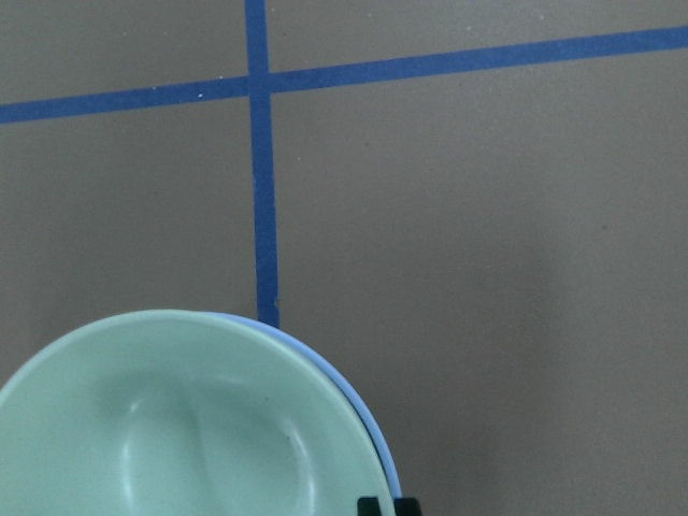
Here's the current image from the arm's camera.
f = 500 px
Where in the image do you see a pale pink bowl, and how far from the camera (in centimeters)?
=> I can't spot any pale pink bowl.
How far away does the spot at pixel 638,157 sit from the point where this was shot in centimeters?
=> It's 21.7 cm away.
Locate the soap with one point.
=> I can't see the soap here.
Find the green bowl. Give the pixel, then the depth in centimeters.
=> 162,431, 19.9 cm
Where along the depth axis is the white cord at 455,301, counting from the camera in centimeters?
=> I can't answer that: there isn't a white cord in the photo.
